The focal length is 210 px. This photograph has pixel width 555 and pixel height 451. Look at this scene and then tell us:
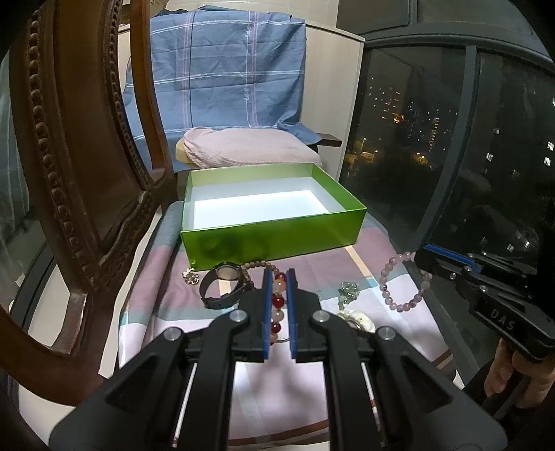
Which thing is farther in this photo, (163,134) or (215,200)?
(215,200)

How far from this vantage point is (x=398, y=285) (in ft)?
0.902

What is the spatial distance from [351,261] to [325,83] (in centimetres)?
108.8

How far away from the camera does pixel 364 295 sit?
26.4 cm

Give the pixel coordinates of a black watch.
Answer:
[222, 288]

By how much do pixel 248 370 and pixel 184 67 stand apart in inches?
45.25

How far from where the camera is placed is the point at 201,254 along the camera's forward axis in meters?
0.266

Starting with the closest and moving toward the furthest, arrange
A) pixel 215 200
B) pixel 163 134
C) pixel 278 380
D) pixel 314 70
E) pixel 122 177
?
pixel 278 380, pixel 122 177, pixel 163 134, pixel 215 200, pixel 314 70

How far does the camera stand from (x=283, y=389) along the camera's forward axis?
0.159 meters

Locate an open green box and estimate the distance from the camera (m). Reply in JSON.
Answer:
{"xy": [274, 239], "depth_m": 0.288}

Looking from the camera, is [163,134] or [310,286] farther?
[163,134]

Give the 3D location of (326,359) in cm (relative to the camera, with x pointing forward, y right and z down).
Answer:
(6.1, 1.7, 4.8)

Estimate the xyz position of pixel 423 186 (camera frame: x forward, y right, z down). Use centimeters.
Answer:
(76.1, 63.3, -14.9)

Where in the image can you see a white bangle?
[357,317]

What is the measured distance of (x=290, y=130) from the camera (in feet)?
3.123

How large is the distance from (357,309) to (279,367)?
12.5 cm

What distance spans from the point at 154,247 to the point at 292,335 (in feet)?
0.858

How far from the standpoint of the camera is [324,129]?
1164mm

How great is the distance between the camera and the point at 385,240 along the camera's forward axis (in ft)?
1.185

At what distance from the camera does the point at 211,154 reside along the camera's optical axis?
1.566ft
